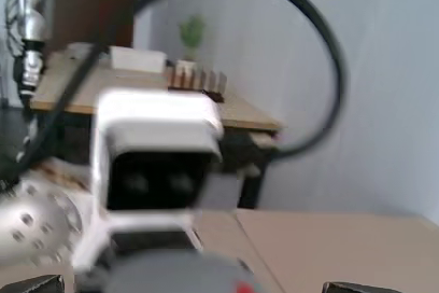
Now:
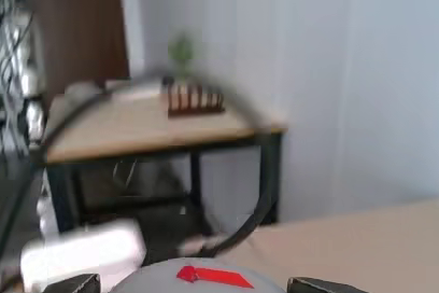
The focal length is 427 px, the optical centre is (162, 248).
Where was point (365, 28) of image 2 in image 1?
[380, 44]
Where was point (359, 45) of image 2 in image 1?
[371, 60]
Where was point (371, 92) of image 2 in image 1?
[373, 106]
